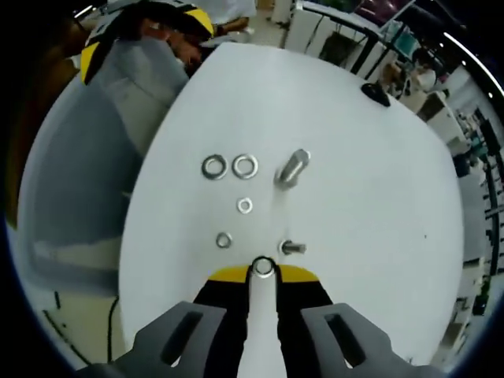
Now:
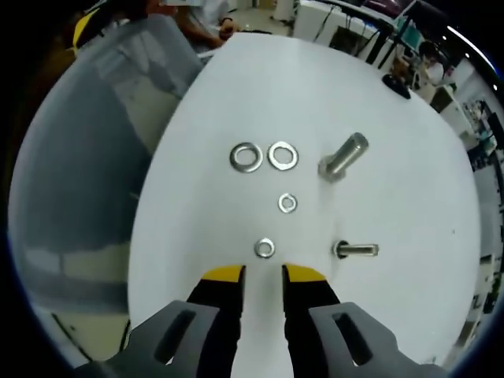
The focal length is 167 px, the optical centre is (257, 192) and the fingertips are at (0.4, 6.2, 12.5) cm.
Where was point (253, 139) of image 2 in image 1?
[222, 152]
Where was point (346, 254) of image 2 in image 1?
[290, 252]
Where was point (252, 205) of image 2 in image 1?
[216, 207]
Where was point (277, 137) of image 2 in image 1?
[242, 150]
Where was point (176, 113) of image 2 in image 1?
[161, 128]
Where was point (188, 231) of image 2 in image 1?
[167, 226]
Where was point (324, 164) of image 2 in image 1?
[279, 173]
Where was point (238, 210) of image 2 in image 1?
[205, 210]
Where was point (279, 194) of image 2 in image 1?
[239, 198]
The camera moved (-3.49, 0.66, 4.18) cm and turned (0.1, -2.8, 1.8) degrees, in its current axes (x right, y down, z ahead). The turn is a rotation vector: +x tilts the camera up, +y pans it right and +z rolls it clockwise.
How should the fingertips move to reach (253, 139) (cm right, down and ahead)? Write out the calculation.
In image 1: (222, 152)
Lens distortion: small
With the camera's turn undone = (222, 152) rotated by (-0.1, 2.8, -1.8) degrees = (229, 154)
Shift in x = 229 − 253 = -24 px
Pixels from centre = 229 − 257 = -28 px
Depth = (focal length × move right − pixels from centre × move ahead) ÷ shift = (167 × (-3.49) − (-28) × 4.18) ÷ (-24) = (-582.83 − (-117.04)) ÷ (-24) = -465.79 ÷ (-24) = 19.4 cm
Right of the camera ≈ -0.4 cm
Down from the camera ≈ -6.3 cm
Offset = (right, down, depth) − fingertips = (-0.4, -6.3, 19.4) − (0.4, 6.2, 12.5) = (-0.8, -12.5, 6.9) cm
Between the fingers? no
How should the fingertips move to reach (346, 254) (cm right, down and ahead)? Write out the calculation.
In image 1: (290, 252)
Lens distortion: too large to triangulate
Estimated depth ≈ 13.4 cm
Right of the camera ≈ 8.5 cm
Down from the camera ≈ 5.9 cm
Offset = (right, down, depth) − fingertips = (8.5, 5.9, 13.4) − (0.4, 6.2, 12.5) = (8.1, -0.3, 0.9) cm
Between the fingers? no
